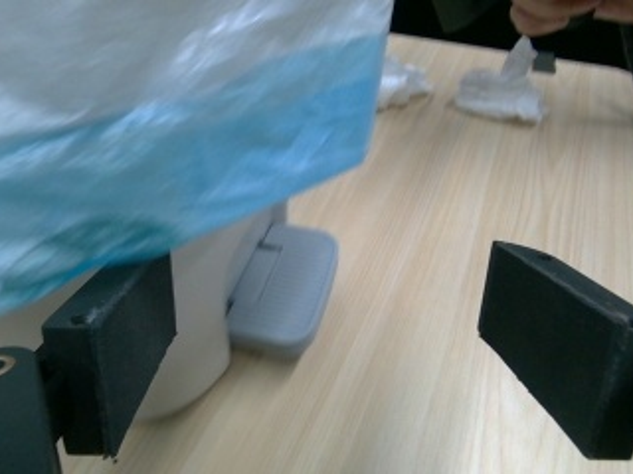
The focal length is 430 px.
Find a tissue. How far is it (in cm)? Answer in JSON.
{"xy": [495, 93], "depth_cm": 36.9}
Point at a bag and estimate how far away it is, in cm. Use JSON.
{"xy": [93, 125], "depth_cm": 8.8}
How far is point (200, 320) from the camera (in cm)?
15.5
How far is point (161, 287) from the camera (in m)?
0.091
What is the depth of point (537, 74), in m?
0.413
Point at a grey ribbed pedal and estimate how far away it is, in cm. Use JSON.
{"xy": [283, 289], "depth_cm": 19.4}
